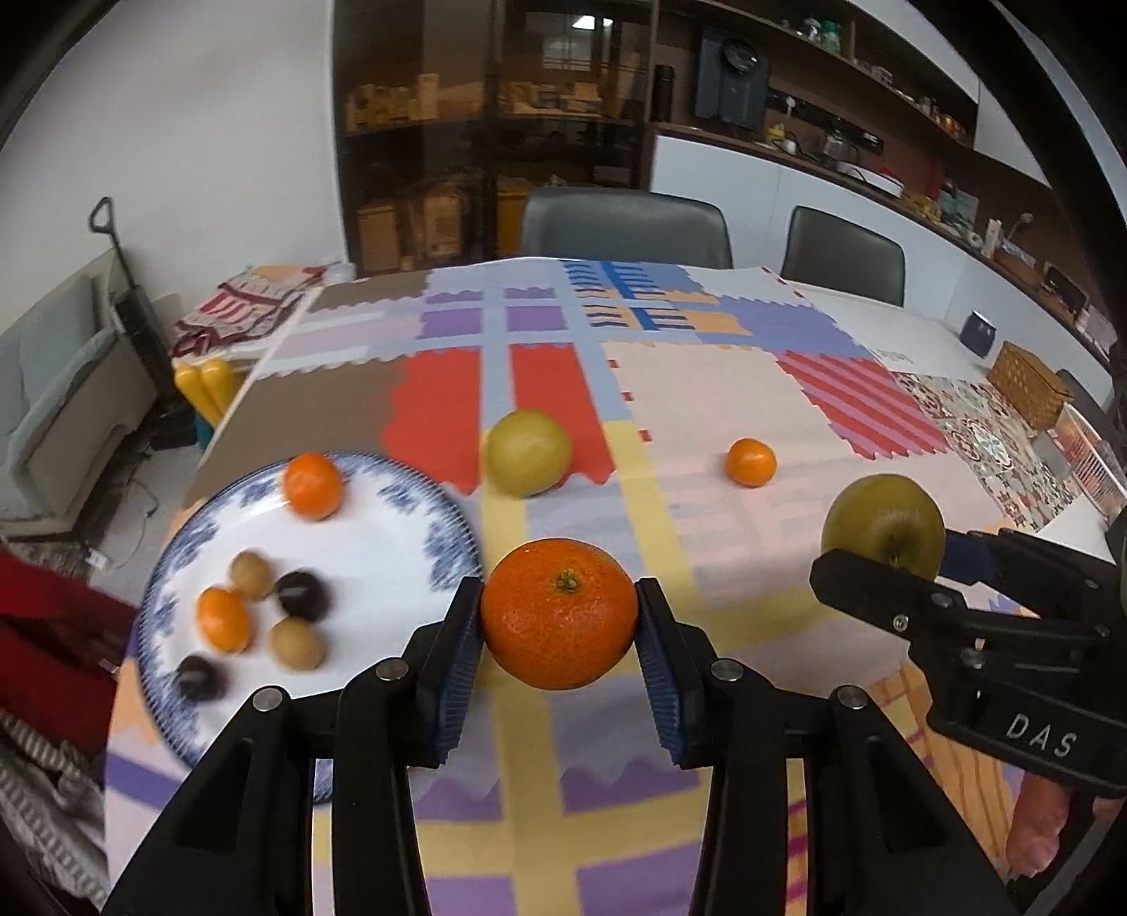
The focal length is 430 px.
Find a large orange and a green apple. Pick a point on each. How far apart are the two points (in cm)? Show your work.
Large orange: pixel (557, 602), depth ~ 9.5 cm
Green apple: pixel (886, 520), depth ~ 11.0 cm
Gap across the image ~ 10.7 cm
Depth gap = 11.0 - 9.5 = 1.5 cm
Straight-line distance = sqrt(gap across the image**2 + depth gap**2) = sqrt(10.7**2 + 1.5**2) = 10.8 cm
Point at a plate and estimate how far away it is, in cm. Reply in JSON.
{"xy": [393, 554], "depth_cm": 22.0}
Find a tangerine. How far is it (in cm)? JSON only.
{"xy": [310, 481], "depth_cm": 21.6}
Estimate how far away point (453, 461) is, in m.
0.279
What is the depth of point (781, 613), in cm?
20.8
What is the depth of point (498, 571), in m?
0.106
